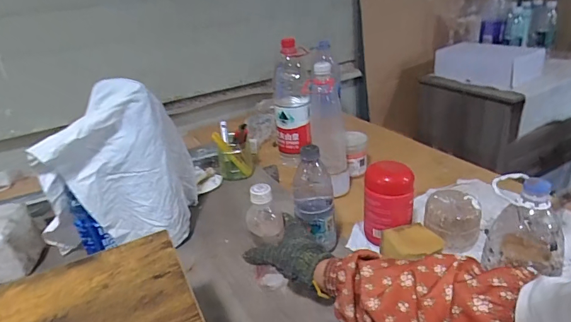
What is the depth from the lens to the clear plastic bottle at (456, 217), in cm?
65.8
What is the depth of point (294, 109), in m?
0.897
